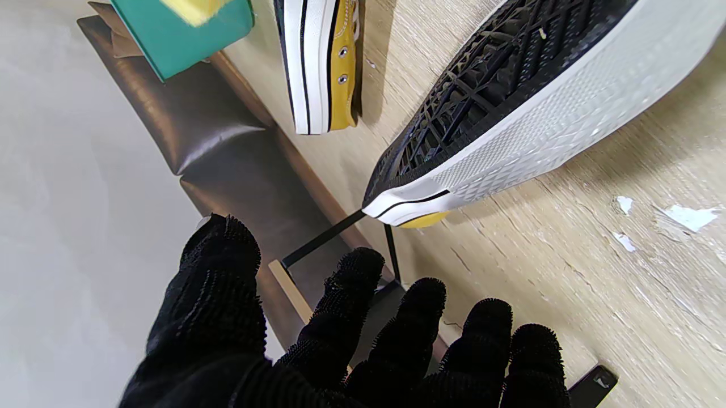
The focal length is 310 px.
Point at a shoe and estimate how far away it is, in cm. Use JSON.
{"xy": [319, 26], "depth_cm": 21.3}
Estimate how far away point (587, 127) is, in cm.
8.9
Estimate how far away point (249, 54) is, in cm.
52.1
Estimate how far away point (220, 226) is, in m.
0.087
